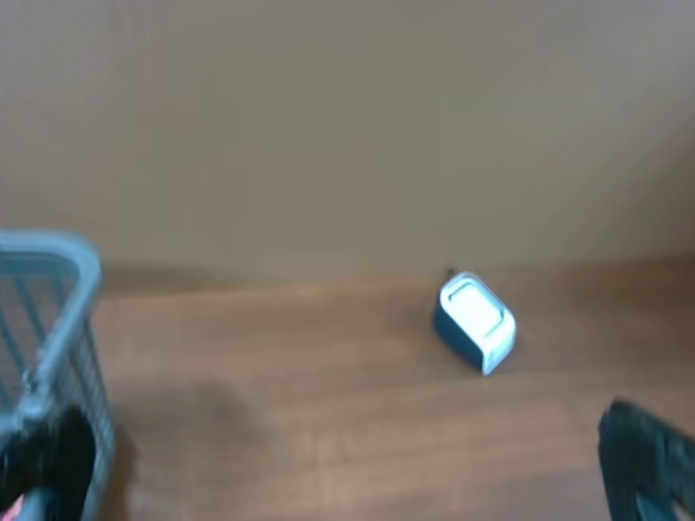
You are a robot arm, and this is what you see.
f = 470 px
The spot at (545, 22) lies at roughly 58.7 centimetres from the camera.
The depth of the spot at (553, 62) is 62.7 centimetres.
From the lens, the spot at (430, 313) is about 79.4 centimetres away.
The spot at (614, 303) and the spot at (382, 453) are 52.9 centimetres apart.
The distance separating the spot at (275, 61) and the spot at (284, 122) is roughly 8.0 centimetres.
